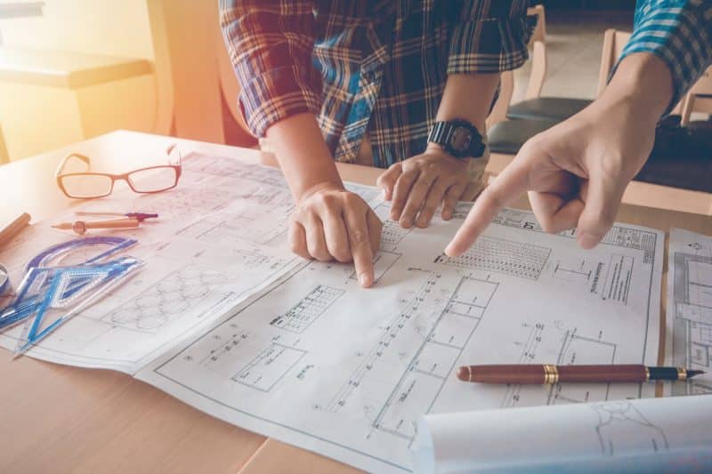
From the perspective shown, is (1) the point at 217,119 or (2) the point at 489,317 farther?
(1) the point at 217,119

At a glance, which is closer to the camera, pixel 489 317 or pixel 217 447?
pixel 217 447

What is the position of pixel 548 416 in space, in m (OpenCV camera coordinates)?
(0.10, 0.09, 0.28)

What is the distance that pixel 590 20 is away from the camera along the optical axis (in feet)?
19.2

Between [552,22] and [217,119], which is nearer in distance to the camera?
[217,119]

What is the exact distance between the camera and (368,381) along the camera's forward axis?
36 cm

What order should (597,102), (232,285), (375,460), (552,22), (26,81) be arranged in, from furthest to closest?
1. (552,22)
2. (26,81)
3. (232,285)
4. (597,102)
5. (375,460)

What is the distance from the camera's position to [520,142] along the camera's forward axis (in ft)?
4.45

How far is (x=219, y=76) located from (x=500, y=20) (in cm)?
162

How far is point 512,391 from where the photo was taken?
1.13ft

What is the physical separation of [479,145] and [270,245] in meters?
0.34

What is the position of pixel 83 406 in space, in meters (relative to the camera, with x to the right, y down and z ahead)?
(-0.18, 0.11, 0.36)

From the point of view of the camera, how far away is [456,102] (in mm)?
752

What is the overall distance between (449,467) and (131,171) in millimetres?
678

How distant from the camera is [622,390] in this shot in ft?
1.13

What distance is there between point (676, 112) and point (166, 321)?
1.78m

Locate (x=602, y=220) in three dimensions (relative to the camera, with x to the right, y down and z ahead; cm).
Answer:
(17, -1, 36)

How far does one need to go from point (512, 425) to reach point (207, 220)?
1.49 feet

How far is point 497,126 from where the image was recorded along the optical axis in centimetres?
148

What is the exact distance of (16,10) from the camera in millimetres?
1865

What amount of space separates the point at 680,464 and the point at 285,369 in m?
0.24

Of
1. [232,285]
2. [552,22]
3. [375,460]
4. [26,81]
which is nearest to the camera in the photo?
[375,460]

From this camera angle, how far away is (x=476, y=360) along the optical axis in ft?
1.22
